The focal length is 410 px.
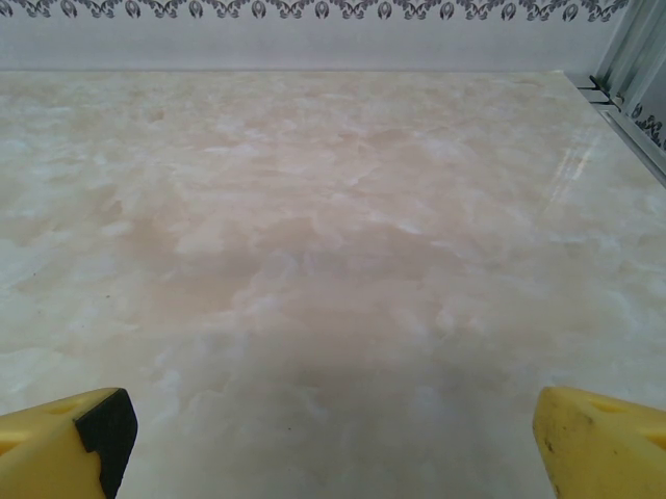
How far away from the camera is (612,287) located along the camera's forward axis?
8.58 inches

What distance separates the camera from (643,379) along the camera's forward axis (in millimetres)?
183

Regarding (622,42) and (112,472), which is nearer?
(112,472)

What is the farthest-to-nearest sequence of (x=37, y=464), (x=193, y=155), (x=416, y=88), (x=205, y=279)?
(x=416, y=88)
(x=193, y=155)
(x=205, y=279)
(x=37, y=464)

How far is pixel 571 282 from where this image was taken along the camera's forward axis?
220 millimetres

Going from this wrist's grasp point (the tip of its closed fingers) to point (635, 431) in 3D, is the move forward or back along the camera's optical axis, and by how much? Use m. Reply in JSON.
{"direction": "back", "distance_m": 0.024}

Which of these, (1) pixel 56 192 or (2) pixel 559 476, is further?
(1) pixel 56 192

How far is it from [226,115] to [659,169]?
0.341 metres

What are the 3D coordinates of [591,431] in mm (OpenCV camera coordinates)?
(48, 33, 75)

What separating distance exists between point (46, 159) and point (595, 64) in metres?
0.517

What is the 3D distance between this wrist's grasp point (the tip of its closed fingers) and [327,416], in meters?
0.084

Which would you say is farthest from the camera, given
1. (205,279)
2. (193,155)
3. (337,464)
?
(193,155)

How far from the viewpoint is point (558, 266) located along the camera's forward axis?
22.8 cm

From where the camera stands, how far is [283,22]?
1.292 feet

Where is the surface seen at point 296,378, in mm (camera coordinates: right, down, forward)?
(-17, 56, 182)

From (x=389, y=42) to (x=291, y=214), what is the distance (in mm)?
257

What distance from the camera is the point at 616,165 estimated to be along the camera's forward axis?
29.3 cm

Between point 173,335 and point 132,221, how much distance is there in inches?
3.57

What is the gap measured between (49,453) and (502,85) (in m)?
0.415

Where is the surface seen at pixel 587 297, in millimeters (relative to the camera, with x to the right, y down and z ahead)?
(134, 23, 213)

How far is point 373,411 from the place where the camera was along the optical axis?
172mm

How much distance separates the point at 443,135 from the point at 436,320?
0.564ft

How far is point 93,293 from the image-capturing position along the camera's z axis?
0.695 ft

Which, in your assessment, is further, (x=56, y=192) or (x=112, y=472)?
(x=56, y=192)

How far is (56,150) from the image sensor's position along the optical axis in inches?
11.75

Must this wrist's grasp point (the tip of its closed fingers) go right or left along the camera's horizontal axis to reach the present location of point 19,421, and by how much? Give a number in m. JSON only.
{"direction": "left", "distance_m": 0.058}

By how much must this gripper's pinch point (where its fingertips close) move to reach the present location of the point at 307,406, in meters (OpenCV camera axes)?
(-0.012, 0.030, 0.080)
